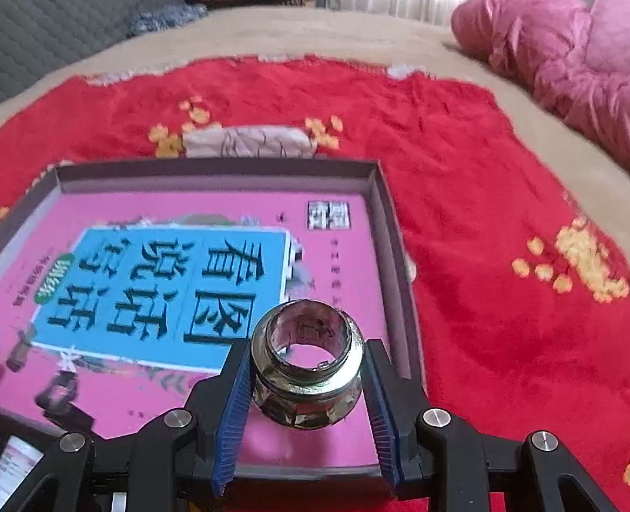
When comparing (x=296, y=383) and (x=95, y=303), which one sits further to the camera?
(x=95, y=303)

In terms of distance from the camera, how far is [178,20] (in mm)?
1127

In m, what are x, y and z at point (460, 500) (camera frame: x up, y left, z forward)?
(-0.044, -0.026, 0.051)

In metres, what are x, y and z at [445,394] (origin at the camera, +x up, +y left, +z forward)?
(-0.070, -0.066, 0.167)

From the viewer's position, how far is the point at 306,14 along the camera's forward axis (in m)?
1.230

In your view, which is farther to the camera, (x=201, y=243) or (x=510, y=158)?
(x=510, y=158)

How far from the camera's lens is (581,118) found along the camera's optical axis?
1.649 ft

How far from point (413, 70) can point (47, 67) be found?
37.98 inches

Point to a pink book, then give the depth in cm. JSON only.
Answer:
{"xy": [177, 275], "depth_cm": 22.1}

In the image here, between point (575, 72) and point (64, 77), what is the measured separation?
44.62 inches

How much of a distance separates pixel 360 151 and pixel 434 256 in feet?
0.577

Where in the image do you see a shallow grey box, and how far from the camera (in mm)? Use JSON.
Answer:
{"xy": [391, 228], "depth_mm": 225}

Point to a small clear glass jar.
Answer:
(308, 362)

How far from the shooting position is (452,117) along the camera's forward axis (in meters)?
0.437

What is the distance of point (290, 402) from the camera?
0.108 m

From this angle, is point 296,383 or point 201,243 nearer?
point 296,383

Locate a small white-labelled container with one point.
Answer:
[12, 469]

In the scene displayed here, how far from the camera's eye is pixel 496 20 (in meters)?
0.696

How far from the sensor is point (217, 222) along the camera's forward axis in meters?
0.262

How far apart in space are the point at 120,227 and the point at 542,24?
0.895m

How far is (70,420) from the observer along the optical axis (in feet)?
0.470
